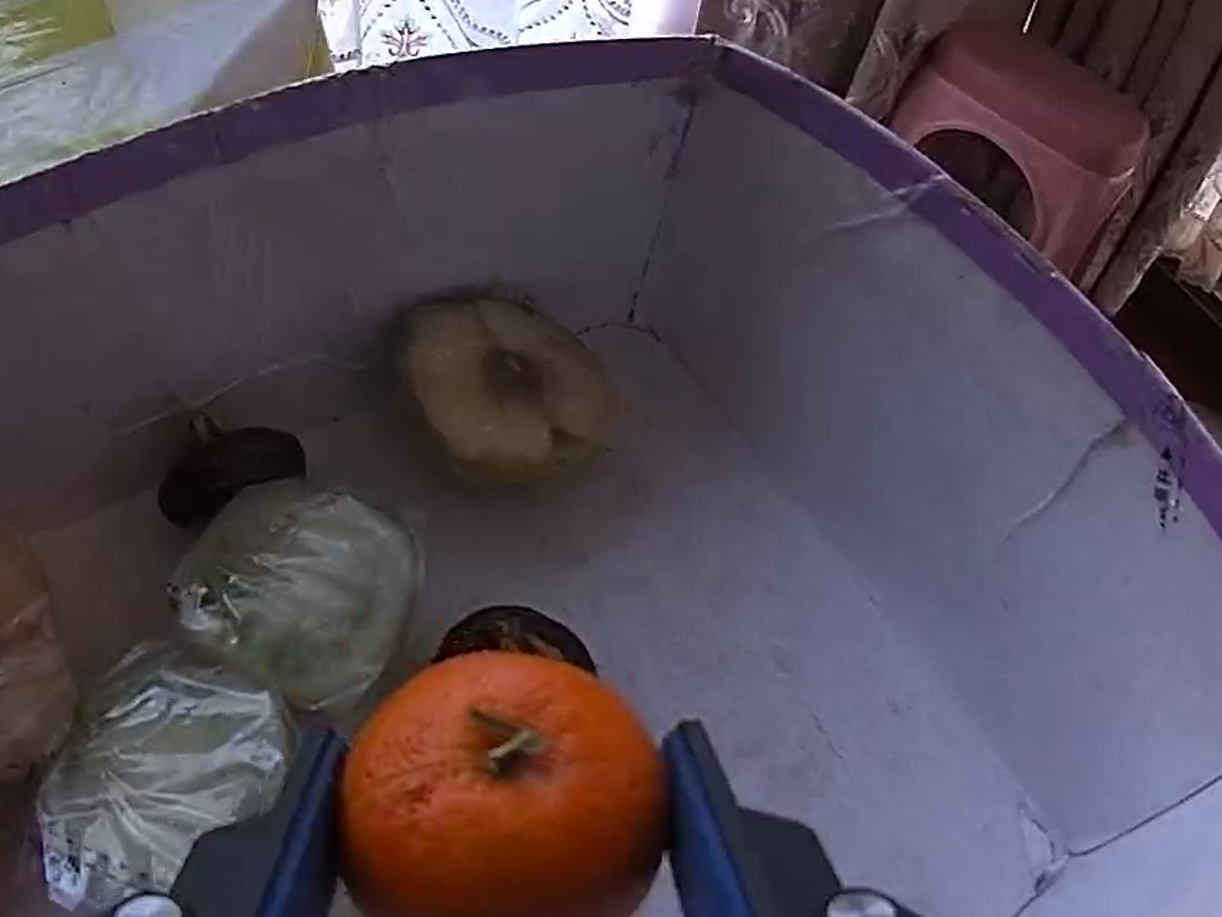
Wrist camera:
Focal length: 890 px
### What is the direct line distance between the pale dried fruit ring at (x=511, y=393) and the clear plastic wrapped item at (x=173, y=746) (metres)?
about 0.132 metres

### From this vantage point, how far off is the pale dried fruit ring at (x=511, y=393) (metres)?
about 0.247 metres

